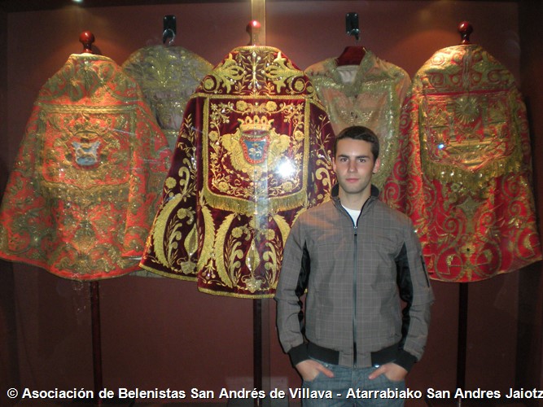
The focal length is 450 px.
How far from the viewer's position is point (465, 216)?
7.71ft

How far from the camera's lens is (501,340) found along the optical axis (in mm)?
2641

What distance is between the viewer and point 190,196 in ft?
7.30

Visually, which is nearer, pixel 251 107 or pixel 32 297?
pixel 251 107

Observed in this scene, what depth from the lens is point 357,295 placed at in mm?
1701

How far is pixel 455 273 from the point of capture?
7.63ft

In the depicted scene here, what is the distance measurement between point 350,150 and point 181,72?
4.02 feet

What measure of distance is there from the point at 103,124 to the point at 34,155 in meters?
0.42

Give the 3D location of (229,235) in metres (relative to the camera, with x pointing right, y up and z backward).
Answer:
(-0.20, -0.16, -2.17)

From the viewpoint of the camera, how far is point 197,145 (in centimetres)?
222

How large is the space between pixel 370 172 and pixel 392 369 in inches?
29.9

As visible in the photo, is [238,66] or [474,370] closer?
[238,66]

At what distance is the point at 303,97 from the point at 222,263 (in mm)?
907

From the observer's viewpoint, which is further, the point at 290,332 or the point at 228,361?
the point at 228,361

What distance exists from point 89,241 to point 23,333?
781 mm

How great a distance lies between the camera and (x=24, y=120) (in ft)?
8.32

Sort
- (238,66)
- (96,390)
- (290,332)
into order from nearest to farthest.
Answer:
(290,332), (238,66), (96,390)

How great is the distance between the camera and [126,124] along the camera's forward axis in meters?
2.41

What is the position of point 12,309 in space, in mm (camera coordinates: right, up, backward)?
(-1504, -617, -2613)

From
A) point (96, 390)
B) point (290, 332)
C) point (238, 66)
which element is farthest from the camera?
point (96, 390)

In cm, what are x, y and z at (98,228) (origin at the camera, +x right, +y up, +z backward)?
(-92, -13, -241)

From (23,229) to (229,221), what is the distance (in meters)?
1.14

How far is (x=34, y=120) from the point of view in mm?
2410
